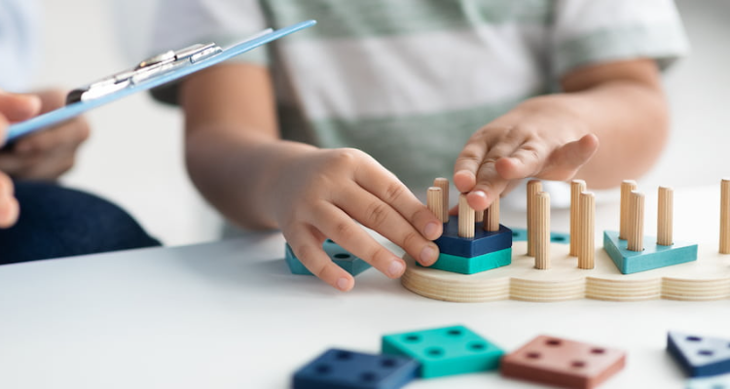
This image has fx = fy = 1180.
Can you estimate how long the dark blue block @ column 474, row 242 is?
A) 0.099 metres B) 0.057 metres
B
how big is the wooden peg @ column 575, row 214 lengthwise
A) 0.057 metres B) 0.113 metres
A
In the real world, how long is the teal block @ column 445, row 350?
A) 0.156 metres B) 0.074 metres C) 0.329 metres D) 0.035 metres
B
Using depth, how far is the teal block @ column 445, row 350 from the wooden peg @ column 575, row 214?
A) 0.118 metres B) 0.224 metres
B
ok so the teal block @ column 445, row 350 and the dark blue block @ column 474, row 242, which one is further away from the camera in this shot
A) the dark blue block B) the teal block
A
